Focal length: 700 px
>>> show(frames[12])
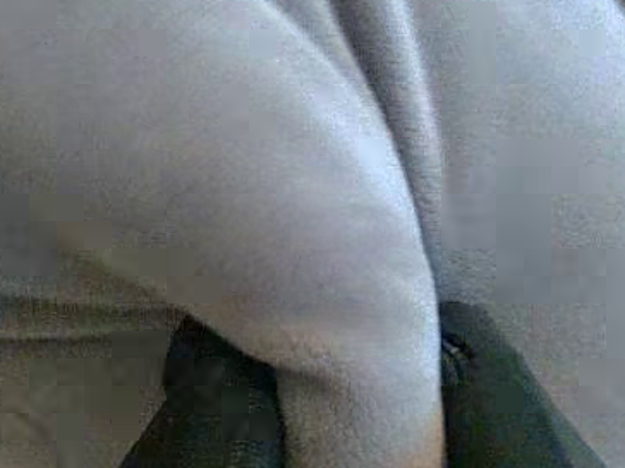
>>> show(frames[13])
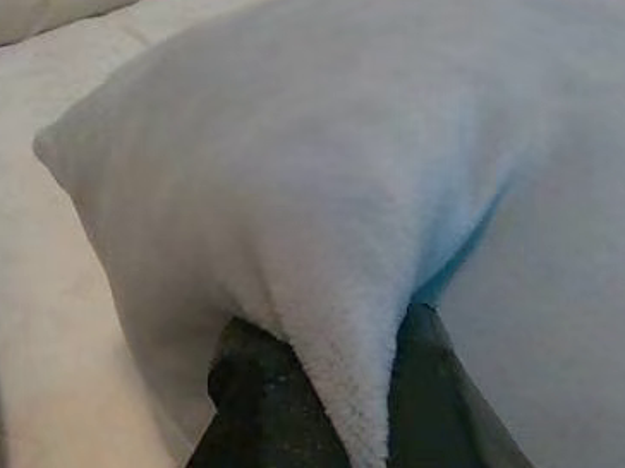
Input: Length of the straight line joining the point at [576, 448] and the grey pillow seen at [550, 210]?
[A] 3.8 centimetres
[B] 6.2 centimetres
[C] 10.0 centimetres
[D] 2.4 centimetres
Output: A
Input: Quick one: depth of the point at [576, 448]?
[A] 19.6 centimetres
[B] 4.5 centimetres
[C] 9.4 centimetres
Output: C
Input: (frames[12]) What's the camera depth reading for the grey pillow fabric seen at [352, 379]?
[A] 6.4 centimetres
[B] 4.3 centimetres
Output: A
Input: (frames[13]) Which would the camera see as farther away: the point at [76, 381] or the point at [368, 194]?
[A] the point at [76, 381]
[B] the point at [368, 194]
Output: A
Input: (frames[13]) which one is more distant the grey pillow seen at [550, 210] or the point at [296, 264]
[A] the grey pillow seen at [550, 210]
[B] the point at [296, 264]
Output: A
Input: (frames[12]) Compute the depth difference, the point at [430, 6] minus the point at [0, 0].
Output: 2.2 centimetres.
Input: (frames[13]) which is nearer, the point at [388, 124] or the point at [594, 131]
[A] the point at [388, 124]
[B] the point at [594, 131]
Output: A
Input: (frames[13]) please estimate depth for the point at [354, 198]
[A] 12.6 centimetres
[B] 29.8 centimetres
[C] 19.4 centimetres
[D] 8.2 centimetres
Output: D
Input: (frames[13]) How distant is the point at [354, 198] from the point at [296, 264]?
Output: 1.1 centimetres.
